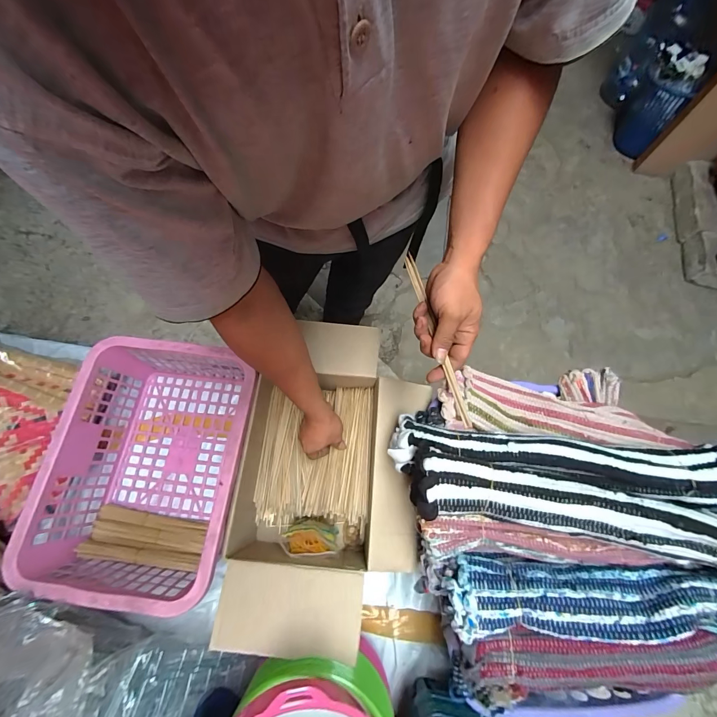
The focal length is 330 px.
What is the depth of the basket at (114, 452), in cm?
59.7
